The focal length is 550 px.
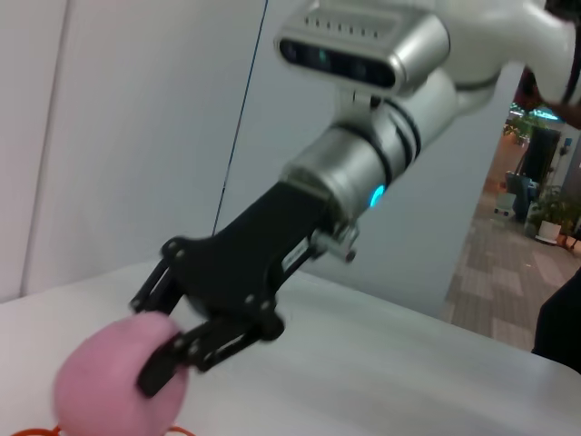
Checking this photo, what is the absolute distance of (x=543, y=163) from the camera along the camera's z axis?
18.178ft

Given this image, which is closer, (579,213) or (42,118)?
(42,118)

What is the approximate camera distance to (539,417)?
1.870 ft

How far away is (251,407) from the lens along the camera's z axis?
45.7cm

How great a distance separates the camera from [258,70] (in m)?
0.863

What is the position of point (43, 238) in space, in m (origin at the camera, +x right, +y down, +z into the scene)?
(-0.241, 0.018, 0.556)

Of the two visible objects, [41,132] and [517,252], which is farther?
[517,252]

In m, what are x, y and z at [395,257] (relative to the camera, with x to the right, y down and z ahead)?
(0.169, 0.056, 0.844)

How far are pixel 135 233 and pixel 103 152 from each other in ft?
0.443

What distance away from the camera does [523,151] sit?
5.572 m

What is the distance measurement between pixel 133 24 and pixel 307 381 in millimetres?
409

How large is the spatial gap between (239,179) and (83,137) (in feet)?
1.147

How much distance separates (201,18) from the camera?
703 mm

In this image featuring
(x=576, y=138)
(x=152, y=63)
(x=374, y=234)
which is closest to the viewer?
(x=152, y=63)

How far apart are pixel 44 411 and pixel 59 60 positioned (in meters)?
0.310

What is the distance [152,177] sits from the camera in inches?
27.50

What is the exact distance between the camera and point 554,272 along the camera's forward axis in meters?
5.021
